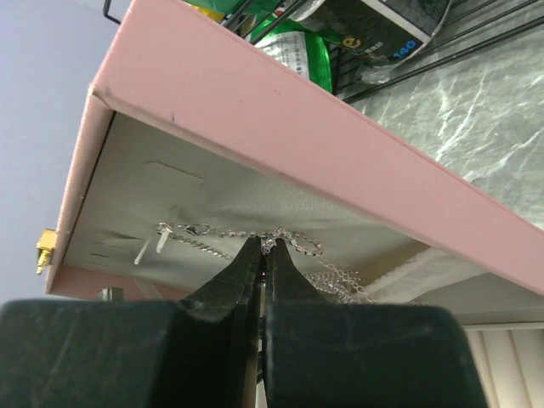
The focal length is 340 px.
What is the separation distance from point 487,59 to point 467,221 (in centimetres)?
20.7

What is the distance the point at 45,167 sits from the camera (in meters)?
0.652

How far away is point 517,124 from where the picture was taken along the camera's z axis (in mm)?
227

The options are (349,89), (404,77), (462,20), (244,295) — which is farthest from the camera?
(349,89)

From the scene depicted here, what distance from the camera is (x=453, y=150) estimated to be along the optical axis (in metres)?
0.262

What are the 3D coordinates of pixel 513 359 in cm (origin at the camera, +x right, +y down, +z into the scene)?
(10.4, 7.0, 14.6)

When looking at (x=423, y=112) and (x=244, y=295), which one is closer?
(x=244, y=295)

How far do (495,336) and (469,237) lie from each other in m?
0.078

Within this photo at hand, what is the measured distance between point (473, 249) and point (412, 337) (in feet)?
0.302

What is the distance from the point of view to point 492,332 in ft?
0.506

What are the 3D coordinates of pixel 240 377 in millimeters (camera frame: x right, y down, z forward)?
(-7, 34, 65)

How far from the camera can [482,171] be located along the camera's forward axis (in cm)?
24.1

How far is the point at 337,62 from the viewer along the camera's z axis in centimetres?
38.8

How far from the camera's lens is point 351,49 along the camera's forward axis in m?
0.294

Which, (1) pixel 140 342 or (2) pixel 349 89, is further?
(2) pixel 349 89

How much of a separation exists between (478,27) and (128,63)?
0.954 ft

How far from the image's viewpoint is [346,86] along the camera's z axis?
366 millimetres

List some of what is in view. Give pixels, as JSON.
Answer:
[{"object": "fine silver chain", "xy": [294, 244]}]
